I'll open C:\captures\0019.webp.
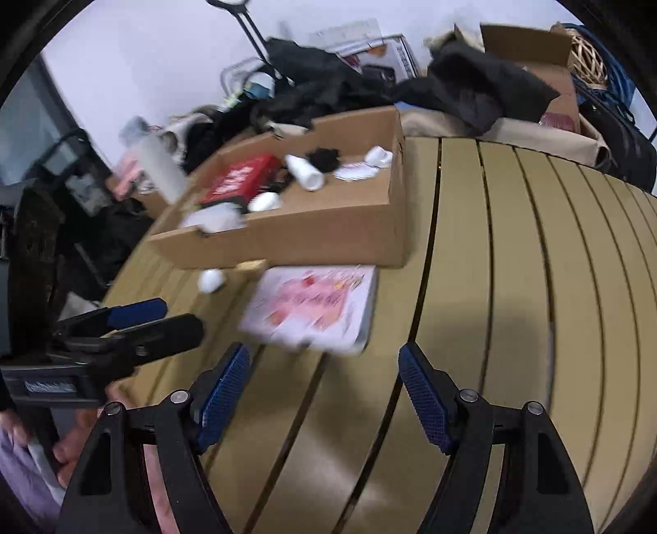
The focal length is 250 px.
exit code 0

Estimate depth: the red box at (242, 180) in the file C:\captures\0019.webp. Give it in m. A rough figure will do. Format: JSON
{"value_m": 0.34}

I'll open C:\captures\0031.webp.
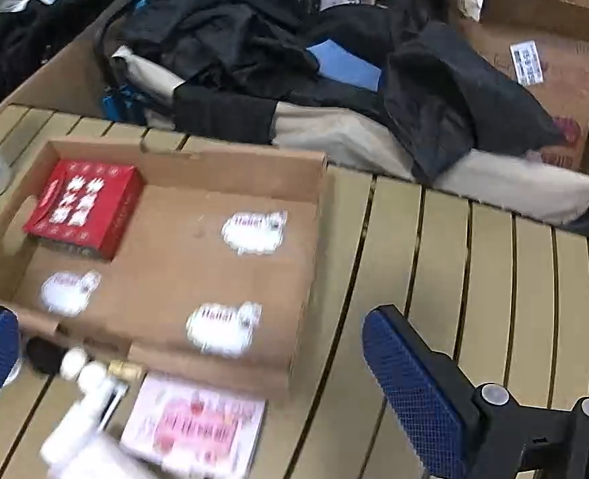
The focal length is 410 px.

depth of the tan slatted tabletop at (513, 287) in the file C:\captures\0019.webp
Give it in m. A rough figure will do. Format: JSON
{"value_m": 0.16}

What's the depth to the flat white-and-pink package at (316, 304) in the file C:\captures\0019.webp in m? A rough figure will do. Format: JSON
{"value_m": 0.19}

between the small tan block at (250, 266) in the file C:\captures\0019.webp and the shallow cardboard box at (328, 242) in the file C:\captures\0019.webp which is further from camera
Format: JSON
{"value": "small tan block"}

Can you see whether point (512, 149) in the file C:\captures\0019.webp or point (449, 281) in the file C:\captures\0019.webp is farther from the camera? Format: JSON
{"value": "point (512, 149) in the file C:\\captures\\0019.webp"}

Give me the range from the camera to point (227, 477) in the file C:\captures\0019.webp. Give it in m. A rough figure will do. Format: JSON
{"value_m": 0.14}

